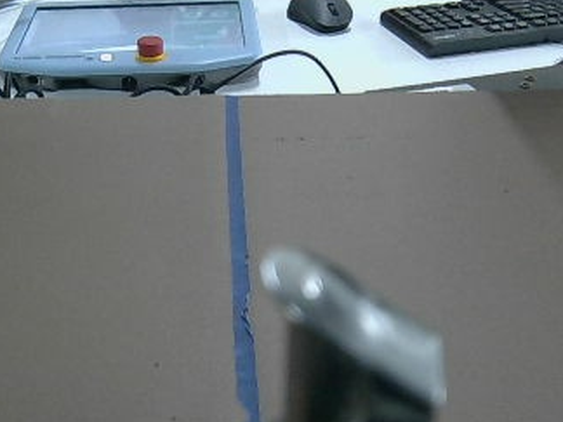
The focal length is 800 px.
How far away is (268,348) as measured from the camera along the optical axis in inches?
15.40

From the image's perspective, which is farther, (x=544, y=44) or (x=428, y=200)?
(x=544, y=44)

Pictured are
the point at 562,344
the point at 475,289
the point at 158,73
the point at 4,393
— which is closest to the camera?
the point at 4,393

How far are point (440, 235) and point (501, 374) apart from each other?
121 millimetres

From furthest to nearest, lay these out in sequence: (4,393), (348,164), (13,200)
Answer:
1. (348,164)
2. (13,200)
3. (4,393)

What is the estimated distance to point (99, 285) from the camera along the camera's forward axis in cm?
42.9

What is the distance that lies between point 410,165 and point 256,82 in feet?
1.307

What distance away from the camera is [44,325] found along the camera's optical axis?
1.307 feet

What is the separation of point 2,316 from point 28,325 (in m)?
0.017

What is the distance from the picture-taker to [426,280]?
444mm

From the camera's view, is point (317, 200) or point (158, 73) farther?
point (158, 73)

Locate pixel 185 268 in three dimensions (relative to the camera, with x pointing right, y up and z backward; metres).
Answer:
(-0.054, -0.032, -0.446)

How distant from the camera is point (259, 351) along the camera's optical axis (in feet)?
1.274

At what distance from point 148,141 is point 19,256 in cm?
15.7

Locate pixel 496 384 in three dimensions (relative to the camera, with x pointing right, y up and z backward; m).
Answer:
(0.100, -0.081, -0.376)

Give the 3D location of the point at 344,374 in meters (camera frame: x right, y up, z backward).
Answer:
(0.013, -0.032, -0.158)

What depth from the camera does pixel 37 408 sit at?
0.349 metres

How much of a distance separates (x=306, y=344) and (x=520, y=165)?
432 millimetres

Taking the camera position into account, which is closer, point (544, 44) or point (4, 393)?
point (4, 393)

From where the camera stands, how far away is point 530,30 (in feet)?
3.436

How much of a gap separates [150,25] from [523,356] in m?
0.731

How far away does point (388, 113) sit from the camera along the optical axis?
24.73 inches

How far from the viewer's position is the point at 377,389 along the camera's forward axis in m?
0.156
